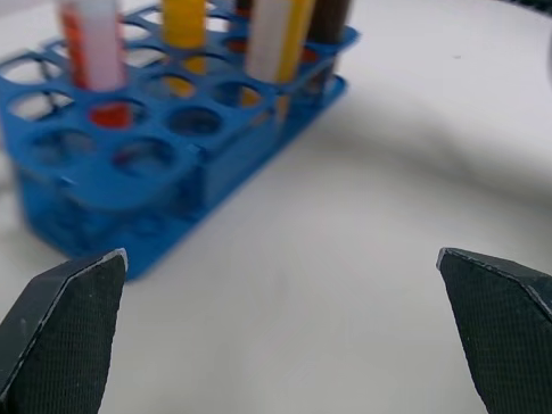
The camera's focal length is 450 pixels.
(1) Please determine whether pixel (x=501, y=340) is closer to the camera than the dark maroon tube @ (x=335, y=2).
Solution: Yes
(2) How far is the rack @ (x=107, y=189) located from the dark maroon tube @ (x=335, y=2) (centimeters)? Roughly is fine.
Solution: It comes to 19 cm.
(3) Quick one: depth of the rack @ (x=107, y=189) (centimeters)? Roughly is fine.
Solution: Roughly 18 cm.
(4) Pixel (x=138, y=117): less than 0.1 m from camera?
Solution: No
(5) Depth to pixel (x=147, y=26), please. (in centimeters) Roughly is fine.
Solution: Its depth is about 28 cm.
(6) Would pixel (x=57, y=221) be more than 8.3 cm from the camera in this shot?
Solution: Yes
